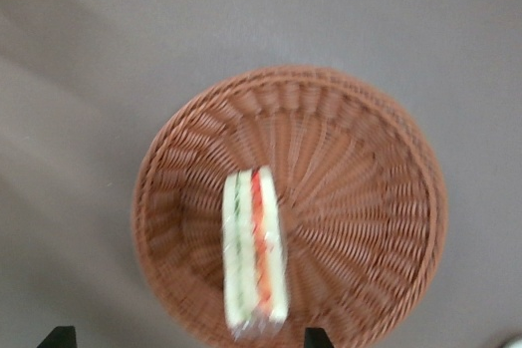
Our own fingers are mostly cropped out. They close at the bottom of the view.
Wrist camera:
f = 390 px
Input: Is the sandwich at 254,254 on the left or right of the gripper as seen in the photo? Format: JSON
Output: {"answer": "right"}
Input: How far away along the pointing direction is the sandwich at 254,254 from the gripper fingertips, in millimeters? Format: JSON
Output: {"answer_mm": 168}
